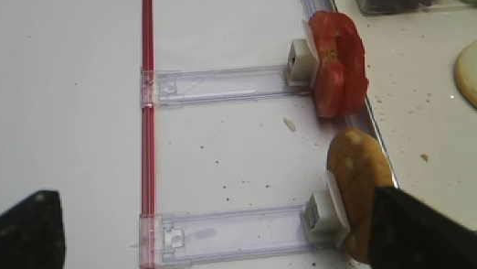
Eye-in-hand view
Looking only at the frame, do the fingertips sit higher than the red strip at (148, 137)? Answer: No.
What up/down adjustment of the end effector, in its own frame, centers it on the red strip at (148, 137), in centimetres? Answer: Move 8.6 centimetres down.
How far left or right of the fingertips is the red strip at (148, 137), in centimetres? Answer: 5.5 centimetres to the left, more or less.
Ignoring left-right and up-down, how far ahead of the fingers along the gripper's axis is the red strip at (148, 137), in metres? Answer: The red strip at (148, 137): 0.246 metres.
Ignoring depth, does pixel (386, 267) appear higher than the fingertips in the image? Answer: No.
